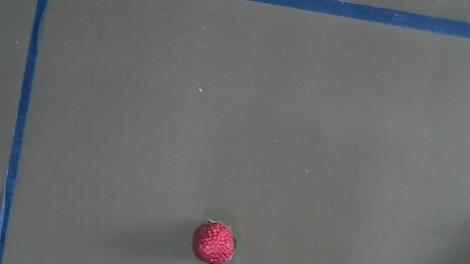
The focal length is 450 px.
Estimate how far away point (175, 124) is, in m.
0.350
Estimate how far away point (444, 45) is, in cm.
30.4
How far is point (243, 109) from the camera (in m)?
0.337
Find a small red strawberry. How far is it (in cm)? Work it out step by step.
Pixel: (212, 238)
Endpoints: (193, 242), (235, 242)
Size in pixels = 235 - 193 = 42 px
True size: about 3.1 cm
Depth = focal length * true size / size in pixels = 450 * 3.1 / 42 = 33.2 cm
